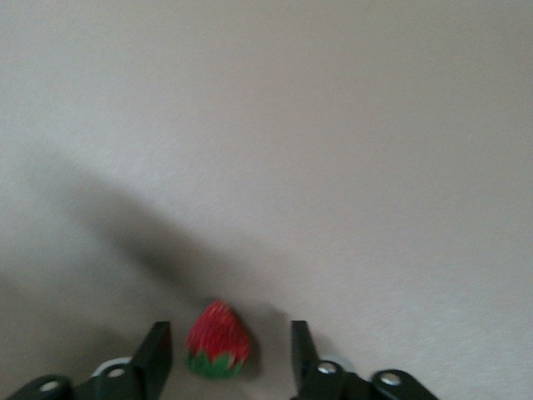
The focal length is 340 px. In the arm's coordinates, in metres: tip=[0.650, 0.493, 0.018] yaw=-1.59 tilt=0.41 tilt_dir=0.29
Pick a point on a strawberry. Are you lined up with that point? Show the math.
Strawberry: pixel (217, 345)
Going straight down, the gripper lands at: (231, 336)
Error right in the image ≈ -0.007 m
Error up in the image ≈ -0.003 m
Image right, in the arm's axes = (cos(yaw), sin(yaw)) = (cos(-1.59), sin(-1.59)) = (-0.019, -1.000)
Image up, in the arm's axes = (-sin(yaw), cos(yaw)) = (1.000, -0.019)
Move = error right · image right + error up · image up = -0.007 · (-0.019, -1.000) + (-0.003) · (1.000, -0.019) = (-0.003, 0.007) m
New position = tip + move = (0.650, 0.493) + (-0.003, 0.007) = (0.647, 0.500) m
Length of the move = √((-0.003)² + 0.007²) = 0.008 m
Lined up (within 0.02 m)? 0.008 < 0.02, so yes
